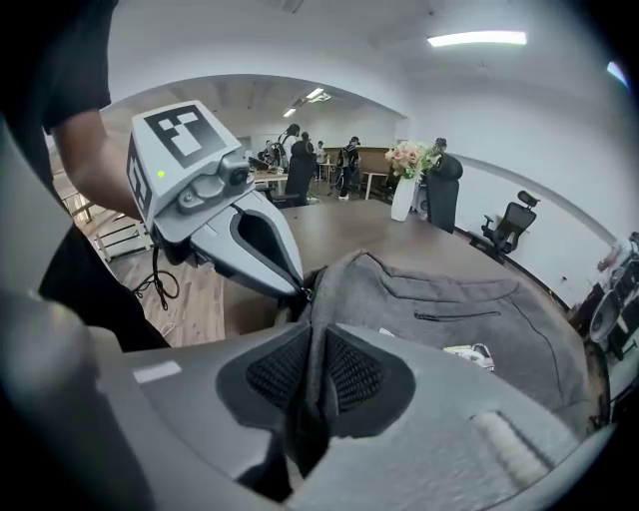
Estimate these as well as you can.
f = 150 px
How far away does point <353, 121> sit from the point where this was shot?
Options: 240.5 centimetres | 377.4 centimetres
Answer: 377.4 centimetres
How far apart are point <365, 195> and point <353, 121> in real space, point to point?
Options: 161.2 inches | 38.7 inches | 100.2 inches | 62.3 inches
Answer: 100.2 inches
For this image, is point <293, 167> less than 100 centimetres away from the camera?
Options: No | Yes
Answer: No
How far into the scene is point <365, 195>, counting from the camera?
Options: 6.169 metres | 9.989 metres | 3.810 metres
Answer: 3.810 metres
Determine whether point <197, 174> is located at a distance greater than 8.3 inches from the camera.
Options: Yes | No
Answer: No
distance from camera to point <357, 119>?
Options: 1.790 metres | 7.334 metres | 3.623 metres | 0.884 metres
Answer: 3.623 metres
